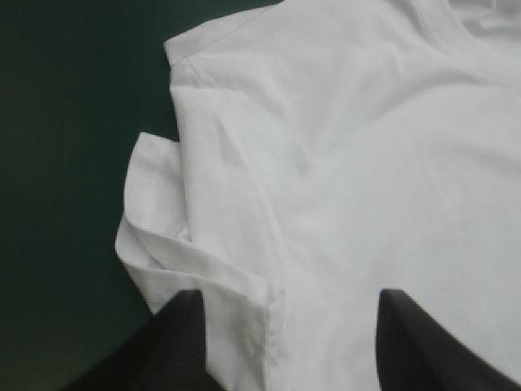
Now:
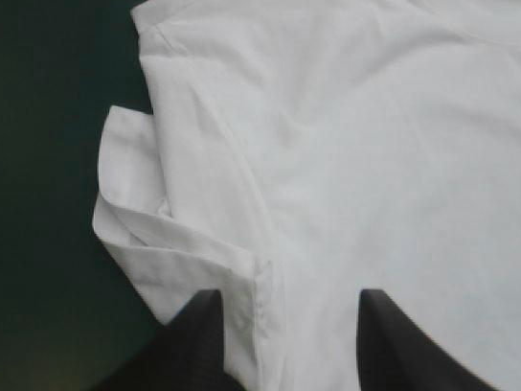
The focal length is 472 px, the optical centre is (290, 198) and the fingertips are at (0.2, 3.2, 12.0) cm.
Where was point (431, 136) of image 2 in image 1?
[442, 173]
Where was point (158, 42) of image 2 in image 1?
[188, 74]
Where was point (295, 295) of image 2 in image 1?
[305, 325]
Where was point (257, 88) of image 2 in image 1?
[278, 121]
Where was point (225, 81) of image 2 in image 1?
[248, 113]
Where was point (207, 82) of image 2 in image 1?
[231, 114]
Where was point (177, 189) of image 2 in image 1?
[198, 215]
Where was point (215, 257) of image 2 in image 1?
[231, 283]
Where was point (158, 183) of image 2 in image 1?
[179, 208]
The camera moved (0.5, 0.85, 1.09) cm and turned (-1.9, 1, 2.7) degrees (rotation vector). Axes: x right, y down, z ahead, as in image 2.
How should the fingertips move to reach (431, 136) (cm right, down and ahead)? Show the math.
Same point in image 1: (442, 173)
Lens distortion: small
Without the rotation = (442, 173) rotated by (1.9, -1, -2.7) degrees = (432, 151)
Parallax in y = 151 − 136 = 15 px
Pixels from centre = 151 − 198 = -47 px
Depth = (focal length × move down − pixels from centre × move ahead) / parallax = (472 × 0.85 − (-47) × 1.09) / 15 = (401.2 − (-51.23)) / 15 = 452.43 / 15 = 30.2 cm
Right of the camera = (x − centre x) × depth / focal length = (431 − 290) × 30.2 / 472 = 9.0 cm
Down from the camera = (y − centre y) × depth / focal length = (136 − 198) × 30.2 / 472 = -4.0 cm
From the fingertips = (right, down, depth) − fingertips = (9.0, -4.0, 30.2) − (0.2, 3.2, 12.0) = (8.8, -7.2, 18.2) cm
Between the fingers? no
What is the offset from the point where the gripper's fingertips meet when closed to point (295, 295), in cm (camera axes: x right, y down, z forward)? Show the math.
Same point in image 1: (305, 325)
Lens distortion: small, but there's too little parallax to triangulate reliably
Depth ≈ 27.2 cm
Right of the camera = (x − centre x) × depth / focal length = (295 − 290) × 27.2 / 472 = 0.3 cm
Down from the camera = (y − centre y) × depth / focal length = (295 − 198) × 27.2 / 472 = 5.6 cm
From the fingertips = (right, down, depth) − fingertips = (0.3, 5.6, 27.2) − (0.2, 3.2, 12.0) = (0.1, 2.4, 15.2) cm
Between the fingers? no
